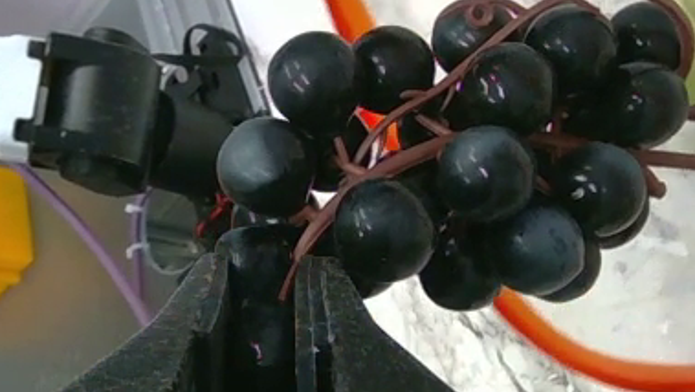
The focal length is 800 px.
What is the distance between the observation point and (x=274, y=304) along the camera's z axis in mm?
123

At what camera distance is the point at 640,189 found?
15.1cm

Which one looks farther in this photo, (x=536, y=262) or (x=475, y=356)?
(x=475, y=356)

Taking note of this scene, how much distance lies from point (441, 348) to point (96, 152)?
0.212 m

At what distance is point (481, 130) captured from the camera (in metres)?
0.141

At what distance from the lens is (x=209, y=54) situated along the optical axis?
566 mm

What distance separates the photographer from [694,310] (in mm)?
321

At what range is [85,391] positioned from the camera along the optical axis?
82 mm

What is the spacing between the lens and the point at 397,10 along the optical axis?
464 millimetres

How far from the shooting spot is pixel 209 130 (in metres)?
0.500

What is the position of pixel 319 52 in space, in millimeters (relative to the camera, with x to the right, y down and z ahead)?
(-5, -27, 147)

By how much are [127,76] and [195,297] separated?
35.2cm

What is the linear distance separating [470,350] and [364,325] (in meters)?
0.293

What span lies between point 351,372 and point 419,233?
4.8 cm

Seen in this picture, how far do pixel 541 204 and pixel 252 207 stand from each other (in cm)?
5.3

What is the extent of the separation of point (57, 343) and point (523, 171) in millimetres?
596

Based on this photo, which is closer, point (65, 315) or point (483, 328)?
point (483, 328)

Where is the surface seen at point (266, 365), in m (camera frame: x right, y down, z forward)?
(-0.011, 0.024, 0.111)

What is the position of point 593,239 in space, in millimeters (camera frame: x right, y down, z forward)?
(47, 8, 154)

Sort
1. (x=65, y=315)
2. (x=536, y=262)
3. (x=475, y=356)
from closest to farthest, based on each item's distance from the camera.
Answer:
(x=536, y=262), (x=475, y=356), (x=65, y=315)

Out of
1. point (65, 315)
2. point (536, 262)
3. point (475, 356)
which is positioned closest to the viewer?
point (536, 262)

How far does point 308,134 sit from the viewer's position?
5.85 inches
